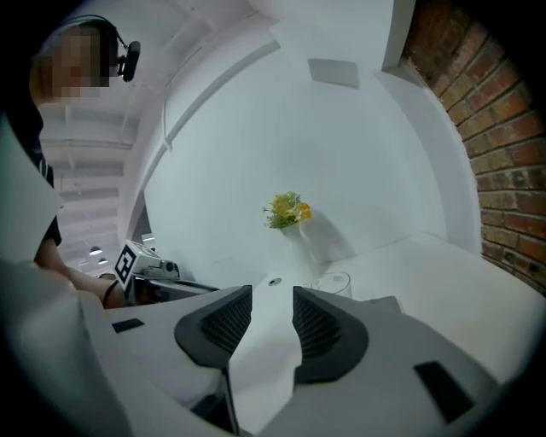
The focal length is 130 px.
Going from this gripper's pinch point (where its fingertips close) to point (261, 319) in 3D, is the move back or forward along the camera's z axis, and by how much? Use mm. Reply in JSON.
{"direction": "forward", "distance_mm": 247}

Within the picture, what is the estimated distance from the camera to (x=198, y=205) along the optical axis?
85.1cm

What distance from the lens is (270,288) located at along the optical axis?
53.6 cm

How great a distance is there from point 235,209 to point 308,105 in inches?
26.20

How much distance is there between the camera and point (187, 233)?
0.961 metres

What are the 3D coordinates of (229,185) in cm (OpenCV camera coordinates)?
(-25.2, -20.2, 71.2)

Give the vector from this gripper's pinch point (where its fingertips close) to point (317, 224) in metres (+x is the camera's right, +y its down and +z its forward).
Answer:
(0.203, -0.037, 0.445)

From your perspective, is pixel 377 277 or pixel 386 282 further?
pixel 377 277

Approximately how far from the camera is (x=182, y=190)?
91.8 cm

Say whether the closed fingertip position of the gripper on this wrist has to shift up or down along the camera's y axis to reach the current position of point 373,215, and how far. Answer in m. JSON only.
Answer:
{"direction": "up", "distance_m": 0.074}

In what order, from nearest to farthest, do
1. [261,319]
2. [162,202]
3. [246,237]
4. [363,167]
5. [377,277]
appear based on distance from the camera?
[377,277], [261,319], [363,167], [246,237], [162,202]

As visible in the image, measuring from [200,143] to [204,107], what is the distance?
1.049 feet

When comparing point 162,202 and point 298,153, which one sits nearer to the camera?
point 298,153

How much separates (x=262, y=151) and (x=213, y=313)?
2.235 feet

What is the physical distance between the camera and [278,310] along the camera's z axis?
37.4 cm

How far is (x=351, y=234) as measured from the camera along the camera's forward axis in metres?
0.498

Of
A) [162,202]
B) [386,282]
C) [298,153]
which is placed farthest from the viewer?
[162,202]

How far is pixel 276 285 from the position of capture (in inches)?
21.35

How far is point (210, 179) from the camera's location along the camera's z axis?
773mm

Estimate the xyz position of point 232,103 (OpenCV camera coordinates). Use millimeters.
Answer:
(-263, -752, 641)

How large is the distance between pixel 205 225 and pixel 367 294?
94.4 cm

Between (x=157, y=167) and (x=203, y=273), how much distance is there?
4.215ft

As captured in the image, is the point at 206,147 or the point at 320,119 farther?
the point at 206,147

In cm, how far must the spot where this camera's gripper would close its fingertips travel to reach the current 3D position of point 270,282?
55.0

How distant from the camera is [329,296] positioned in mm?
85

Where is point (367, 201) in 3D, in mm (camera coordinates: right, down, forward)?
(384, -80, 457)

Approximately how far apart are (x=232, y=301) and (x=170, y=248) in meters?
1.550
